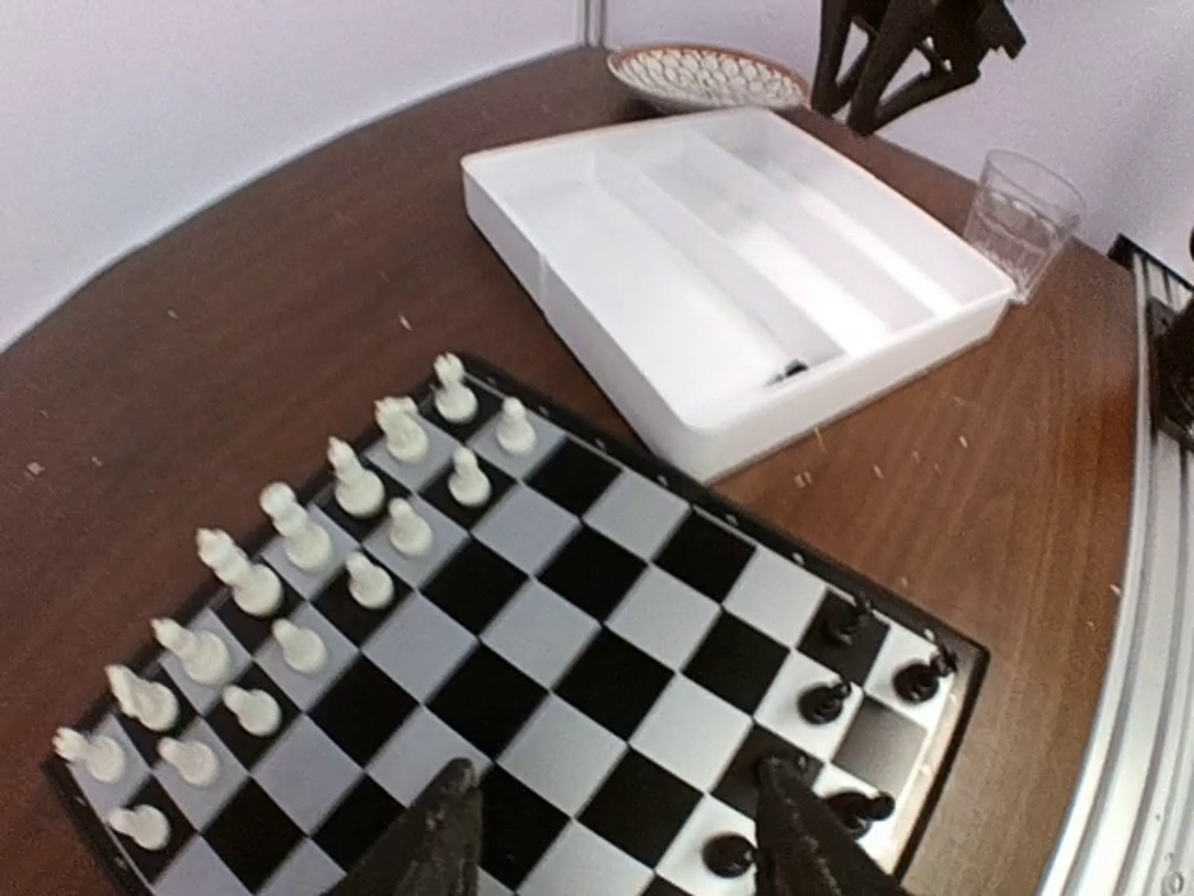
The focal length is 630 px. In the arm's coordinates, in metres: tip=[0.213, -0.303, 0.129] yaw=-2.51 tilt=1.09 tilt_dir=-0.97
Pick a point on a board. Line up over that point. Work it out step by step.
Board: pixel (603, 635)
Where the gripper would land: (603, 839)
Error right in the picture ≈ 0.000 m
Error up in the picture ≈ 0.072 m
Picture right, in the arm's axes = (cos(yaw), sin(yaw)) = (cos(-2.51), sin(-2.51)) = (-0.807, -0.590)
Picture up, in the arm's axes = (-sin(yaw), cos(yaw)) = (0.590, -0.807)
Move = error right × picture right + error up × picture up = 0.000 × (-0.807, -0.590) + 0.072 × (0.590, -0.807) = (0.042, -0.058) m
New position = tip + move = (0.213, -0.303) + (0.042, -0.058) = (0.255, -0.361) m
Length of the move = √(0.042² + (-0.058)²) = 0.072 m
Already lined up (within 0.02 m)? 0.072 ≥ 0.02, so no
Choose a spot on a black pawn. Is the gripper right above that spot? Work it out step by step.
Black pawn: pixel (918, 682)
Where the gripper would land: (603, 839)
Error right in the picture ≈ 0.114 m
Error up in the picture ≈ 0.048 m
Picture right, in the arm's axes = (cos(yaw), sin(yaw)) = (cos(-2.51), sin(-2.51)) = (-0.807, -0.590)
Picture up, in the arm's axes = (-sin(yaw), cos(yaw)) = (0.590, -0.807)
Move = error right × picture right + error up × picture up = 0.114 × (-0.807, -0.590) + 0.048 × (0.590, -0.807) = (-0.064, -0.106) m
New position = tip + move = (0.213, -0.303) + (-0.064, -0.106) = (0.149, -0.409) m
Length of the move = √((-0.064)² + (-0.106)²) = 0.124 m
Lined up (within 0.02 m)? 0.124 ≥ 0.02, so no
